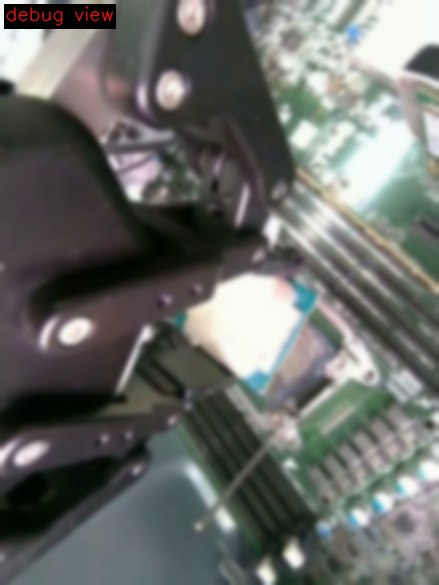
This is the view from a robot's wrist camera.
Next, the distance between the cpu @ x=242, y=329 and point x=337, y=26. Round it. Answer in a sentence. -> The distance is about 17 centimetres.
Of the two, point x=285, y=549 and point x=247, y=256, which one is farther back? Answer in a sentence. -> Point x=285, y=549 is the farther one.
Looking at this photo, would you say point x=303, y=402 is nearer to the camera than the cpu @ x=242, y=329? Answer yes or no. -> no
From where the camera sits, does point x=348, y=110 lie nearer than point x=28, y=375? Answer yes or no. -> no
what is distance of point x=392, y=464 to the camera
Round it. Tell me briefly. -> Approximately 17 centimetres.
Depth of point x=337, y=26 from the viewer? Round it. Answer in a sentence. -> I'd say 19 centimetres.
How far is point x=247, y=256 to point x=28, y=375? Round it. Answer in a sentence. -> I'd say 7 centimetres.
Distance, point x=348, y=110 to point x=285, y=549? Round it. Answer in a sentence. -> I'd say 23 centimetres.
